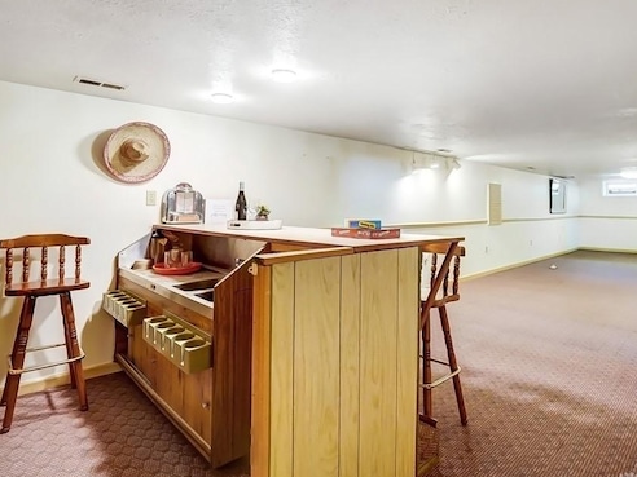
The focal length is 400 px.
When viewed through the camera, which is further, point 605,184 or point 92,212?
point 605,184

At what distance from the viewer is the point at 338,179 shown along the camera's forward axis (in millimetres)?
4232

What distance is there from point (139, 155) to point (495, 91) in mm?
2407

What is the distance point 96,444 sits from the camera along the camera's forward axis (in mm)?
2031

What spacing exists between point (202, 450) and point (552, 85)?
9.10ft

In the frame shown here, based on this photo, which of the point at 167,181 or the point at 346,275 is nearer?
the point at 346,275

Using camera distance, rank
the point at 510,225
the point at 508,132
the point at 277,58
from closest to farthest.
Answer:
the point at 277,58, the point at 508,132, the point at 510,225

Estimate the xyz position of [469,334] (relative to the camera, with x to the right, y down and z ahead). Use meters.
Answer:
(1.38, 0.87, 3.59)

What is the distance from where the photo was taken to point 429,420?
2000 millimetres

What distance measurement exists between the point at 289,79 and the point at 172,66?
630mm

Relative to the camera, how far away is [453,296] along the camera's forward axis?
202cm

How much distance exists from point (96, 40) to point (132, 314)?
142 cm

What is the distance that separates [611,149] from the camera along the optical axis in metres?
4.69

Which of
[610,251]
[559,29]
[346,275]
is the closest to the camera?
[346,275]

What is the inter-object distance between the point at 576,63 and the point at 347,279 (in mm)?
1768

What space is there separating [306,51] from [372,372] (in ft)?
4.92

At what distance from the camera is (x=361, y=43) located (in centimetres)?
184

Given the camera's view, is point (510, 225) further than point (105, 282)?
Yes

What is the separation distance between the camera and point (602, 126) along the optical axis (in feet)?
11.3

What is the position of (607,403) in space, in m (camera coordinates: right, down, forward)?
(1.70, 0.97, 2.28)

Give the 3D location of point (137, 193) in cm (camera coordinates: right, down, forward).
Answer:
(-130, -33, 297)

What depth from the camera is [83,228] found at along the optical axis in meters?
2.77

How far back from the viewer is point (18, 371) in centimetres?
217
